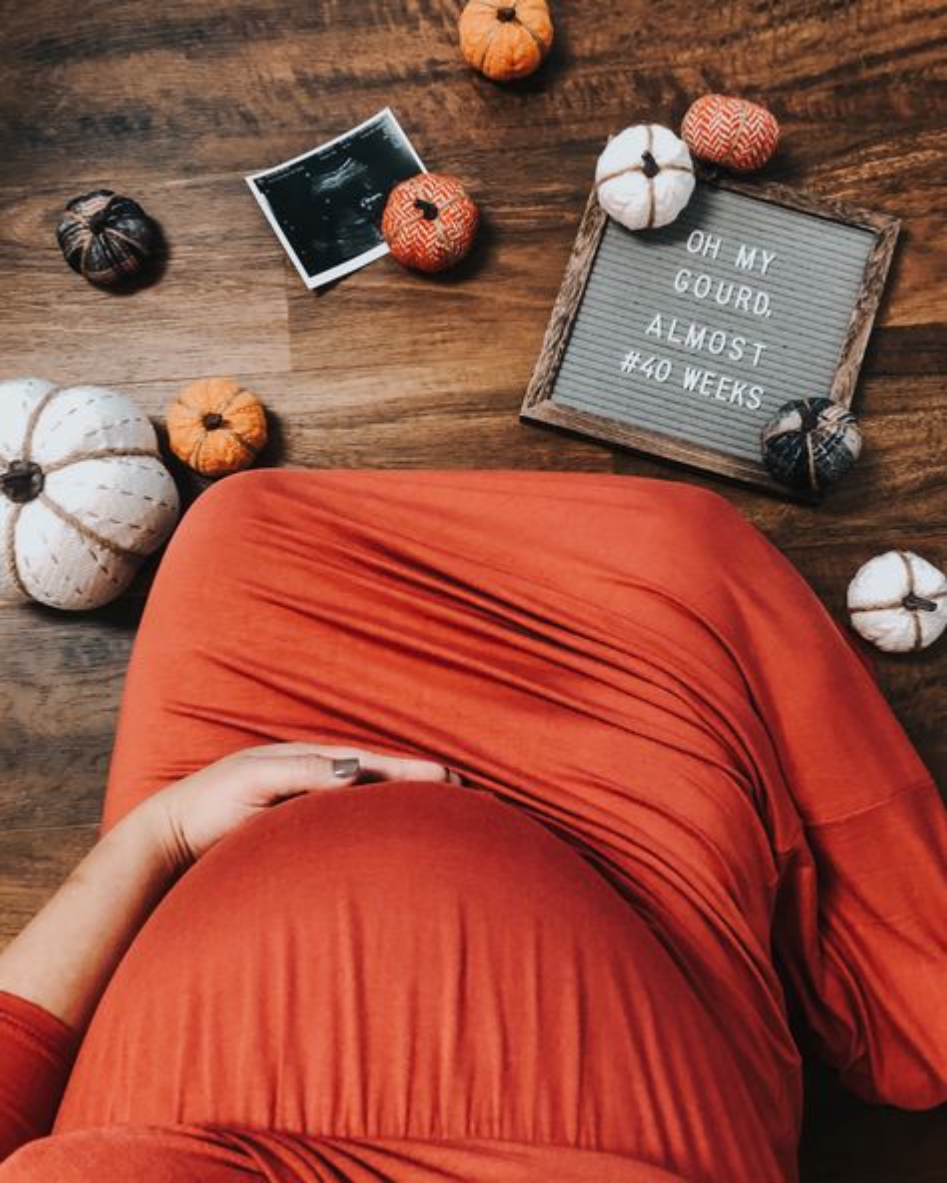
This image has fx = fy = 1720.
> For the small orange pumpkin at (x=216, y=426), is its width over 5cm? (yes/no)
yes
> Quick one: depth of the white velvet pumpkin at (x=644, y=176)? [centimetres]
130.9cm
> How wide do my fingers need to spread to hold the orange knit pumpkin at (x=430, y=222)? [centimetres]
7.7cm
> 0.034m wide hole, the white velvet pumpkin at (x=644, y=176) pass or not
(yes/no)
no
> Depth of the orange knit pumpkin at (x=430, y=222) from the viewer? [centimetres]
133.3cm
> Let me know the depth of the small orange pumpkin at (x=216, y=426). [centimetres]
133.5cm
